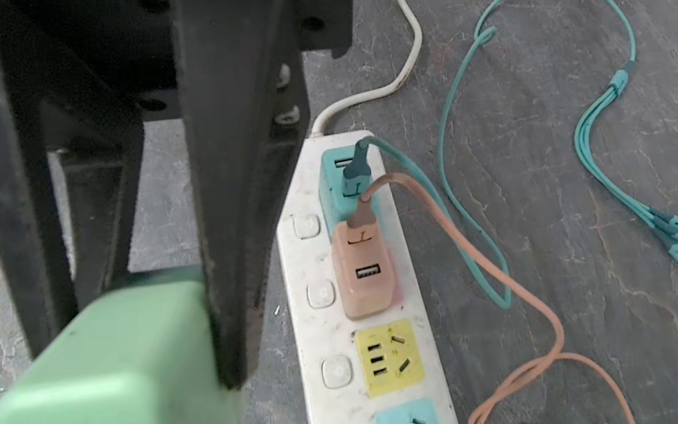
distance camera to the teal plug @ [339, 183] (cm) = 25.8
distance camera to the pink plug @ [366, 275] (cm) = 24.1
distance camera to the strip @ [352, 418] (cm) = 25.6
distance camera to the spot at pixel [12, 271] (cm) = 9.4
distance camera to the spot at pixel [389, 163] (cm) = 35.4
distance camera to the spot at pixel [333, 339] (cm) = 27.2
